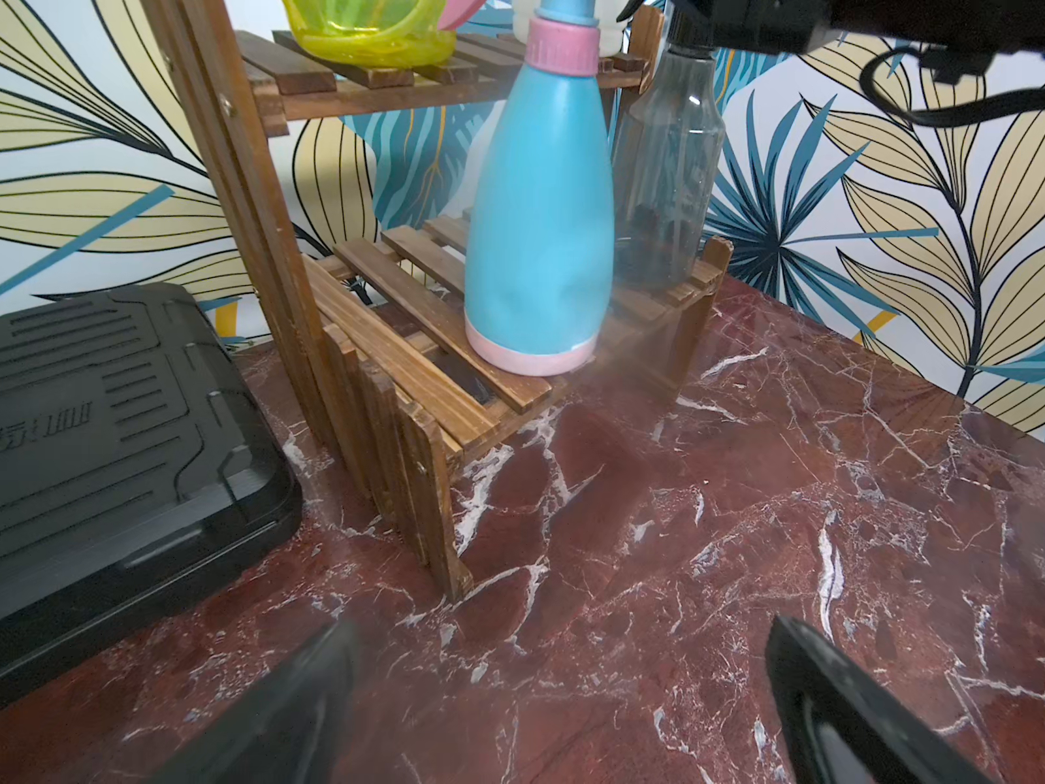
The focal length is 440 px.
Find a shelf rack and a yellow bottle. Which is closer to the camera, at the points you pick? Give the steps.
Shelf rack: pixel (403, 398), depth ≈ 23.0 cm
Yellow bottle: pixel (377, 34), depth ≈ 20.3 cm
Comparison: 20.3 < 23.0
Closer: yellow bottle
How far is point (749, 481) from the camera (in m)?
0.418
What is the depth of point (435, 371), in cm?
24.9
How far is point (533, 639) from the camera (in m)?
0.299
